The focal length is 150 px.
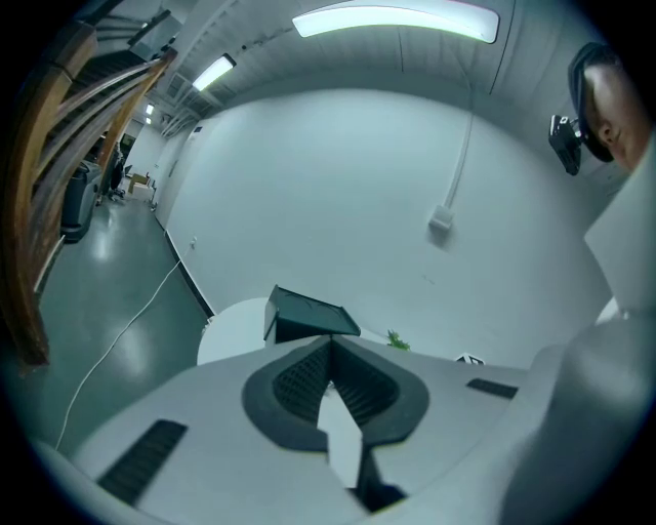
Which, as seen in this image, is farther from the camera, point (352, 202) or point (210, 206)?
point (210, 206)

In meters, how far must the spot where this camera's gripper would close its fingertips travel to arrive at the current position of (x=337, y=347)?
0.015

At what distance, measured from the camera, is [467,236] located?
534 mm

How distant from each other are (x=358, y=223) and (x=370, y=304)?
0.377 meters

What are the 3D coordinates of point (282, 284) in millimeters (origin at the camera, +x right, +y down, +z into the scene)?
(-250, 129, 824)

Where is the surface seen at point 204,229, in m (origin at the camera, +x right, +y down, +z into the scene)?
(-1.140, -0.295, 1.191)

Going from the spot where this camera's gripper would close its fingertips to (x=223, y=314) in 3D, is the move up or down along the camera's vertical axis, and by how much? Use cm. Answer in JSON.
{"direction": "down", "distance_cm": 6.9}

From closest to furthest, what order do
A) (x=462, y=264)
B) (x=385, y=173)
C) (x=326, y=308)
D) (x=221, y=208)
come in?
(x=326, y=308) → (x=462, y=264) → (x=385, y=173) → (x=221, y=208)

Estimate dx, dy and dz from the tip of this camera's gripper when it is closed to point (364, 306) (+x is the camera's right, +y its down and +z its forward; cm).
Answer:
(15.4, 14.8, 55.5)

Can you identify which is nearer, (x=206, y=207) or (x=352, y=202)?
(x=352, y=202)

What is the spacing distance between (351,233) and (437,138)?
71.7cm

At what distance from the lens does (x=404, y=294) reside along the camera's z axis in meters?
0.612

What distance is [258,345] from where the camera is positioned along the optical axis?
28.3 cm

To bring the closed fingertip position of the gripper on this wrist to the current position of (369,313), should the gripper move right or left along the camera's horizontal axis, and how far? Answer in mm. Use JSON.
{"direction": "right", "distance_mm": 176}

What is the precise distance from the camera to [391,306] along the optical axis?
62.6cm

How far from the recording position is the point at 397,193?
0.657 metres

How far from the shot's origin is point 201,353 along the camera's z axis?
18.9cm

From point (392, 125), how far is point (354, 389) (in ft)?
3.641

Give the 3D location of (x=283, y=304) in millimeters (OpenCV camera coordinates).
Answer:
(-108, 105, 360)

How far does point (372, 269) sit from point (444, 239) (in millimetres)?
344

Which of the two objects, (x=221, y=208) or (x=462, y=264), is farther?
(x=221, y=208)

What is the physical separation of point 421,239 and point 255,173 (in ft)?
3.837

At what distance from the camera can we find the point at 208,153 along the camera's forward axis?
56.11 inches

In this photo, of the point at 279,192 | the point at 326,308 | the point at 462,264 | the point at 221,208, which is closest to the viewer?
the point at 326,308

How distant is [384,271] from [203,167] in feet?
7.385

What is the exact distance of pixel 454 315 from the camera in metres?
0.529

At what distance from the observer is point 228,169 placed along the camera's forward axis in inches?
45.86
